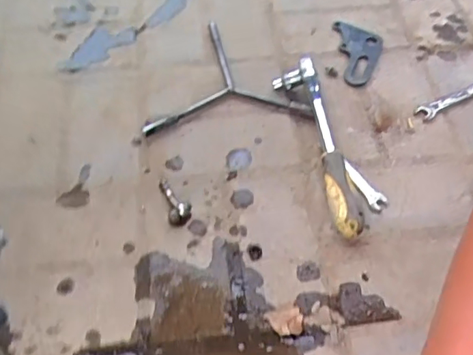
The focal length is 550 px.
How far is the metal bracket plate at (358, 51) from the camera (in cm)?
79.2
